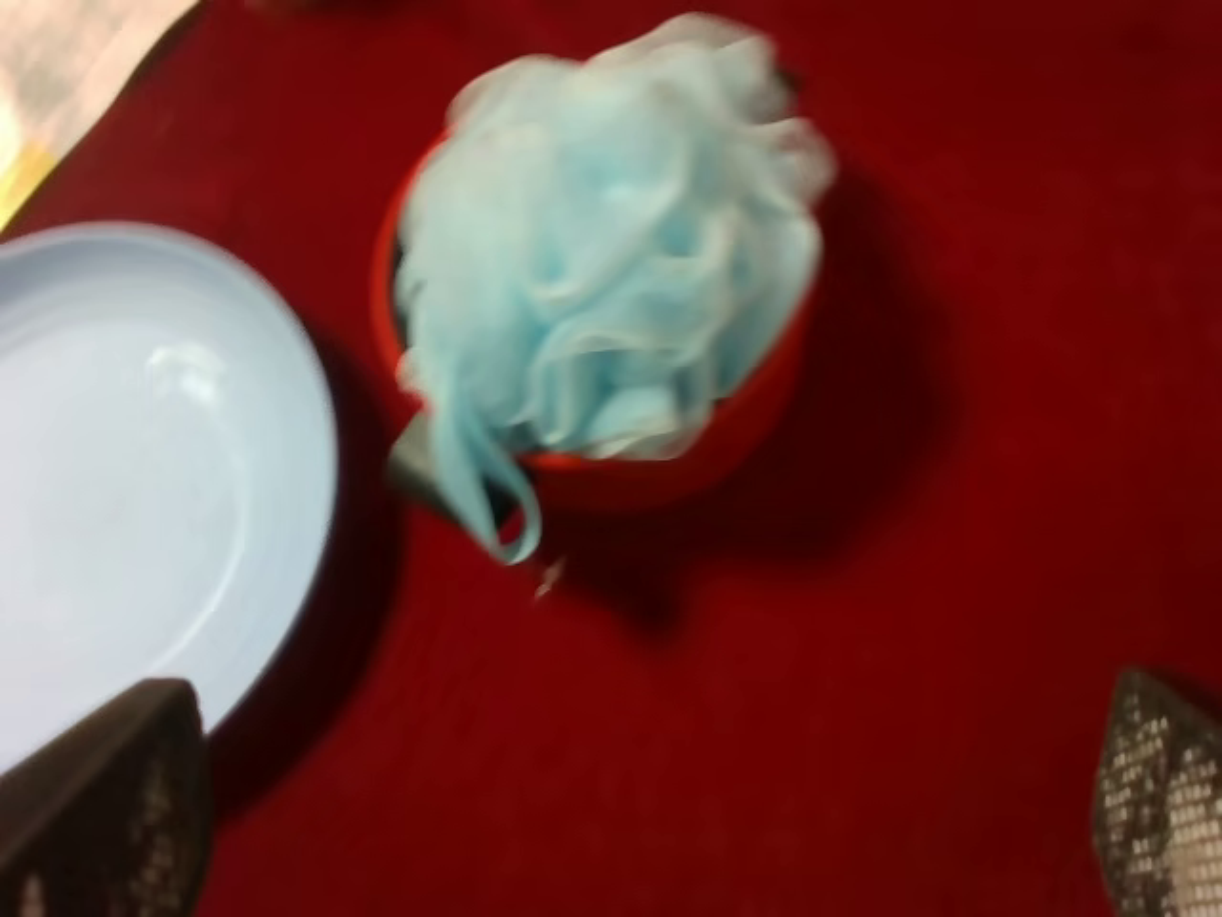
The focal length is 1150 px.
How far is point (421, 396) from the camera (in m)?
0.364
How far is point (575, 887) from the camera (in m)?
0.379
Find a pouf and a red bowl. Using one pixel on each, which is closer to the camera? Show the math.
Pouf: pixel (613, 247), depth: about 31.5 cm
Red bowl: pixel (762, 400), depth: about 36.9 cm
Depths: 31.5 < 36.9
Answer: pouf
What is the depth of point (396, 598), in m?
0.421
